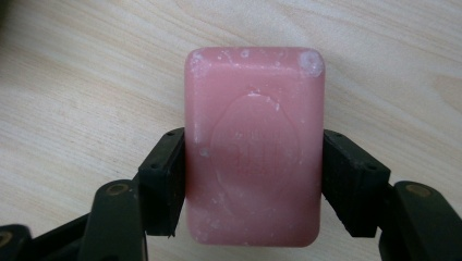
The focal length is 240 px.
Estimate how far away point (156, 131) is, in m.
0.133
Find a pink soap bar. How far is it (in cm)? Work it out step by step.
Location: (254, 86)
Edges: (254, 48), (254, 245)
Span in the image = 245 - 48 = 197 px
True span ≈ 7.0 cm
Depth = focal length × true span / span in the image = 240 × 7.0 / 197 = 8.5 cm
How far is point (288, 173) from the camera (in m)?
0.084
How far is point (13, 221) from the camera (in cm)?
14.5
